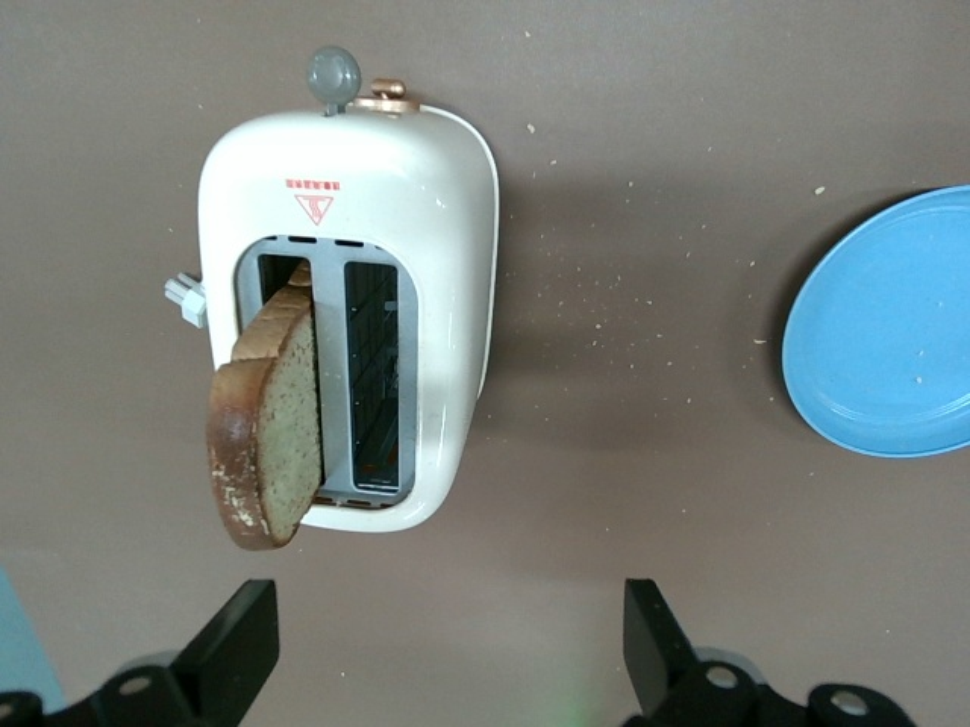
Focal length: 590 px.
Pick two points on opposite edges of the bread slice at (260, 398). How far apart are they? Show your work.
Actual size ≈ 10.2 cm
Endpoints: (256, 316), (270, 548)
Apparent size = √((270 - 256)² + (548 - 316)²) = 232 px
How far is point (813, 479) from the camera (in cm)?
47.8
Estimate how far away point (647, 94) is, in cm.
37.1
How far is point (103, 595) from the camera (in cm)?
60.6
